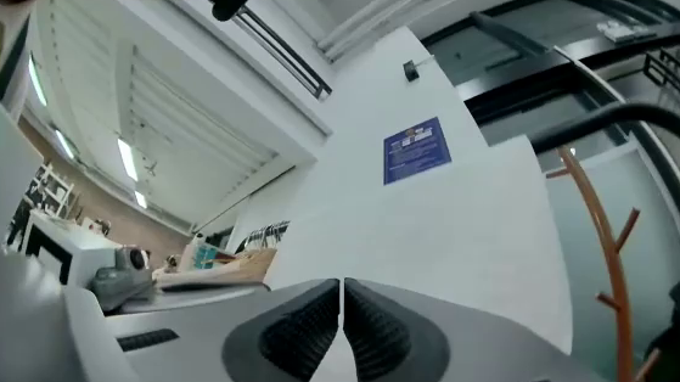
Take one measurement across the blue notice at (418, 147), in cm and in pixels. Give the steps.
Real span ≈ 28.7 cm
Edges: (384, 160), (444, 139)
Span in pixels = √((444 - 384)² + (160 - 139)²) = 64 px
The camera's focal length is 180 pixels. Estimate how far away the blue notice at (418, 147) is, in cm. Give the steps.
Distance = focal length × real span / span in pixels = 180 × 28.7 / 64 = 80.7 cm
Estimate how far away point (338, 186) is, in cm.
103.6
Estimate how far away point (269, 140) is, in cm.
134.2
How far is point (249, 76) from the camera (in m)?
1.123
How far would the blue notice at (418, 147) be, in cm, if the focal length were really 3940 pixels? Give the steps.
Distance = focal length × real span / span in pixels = 3940 × 28.7 / 64 = 1766.8 cm
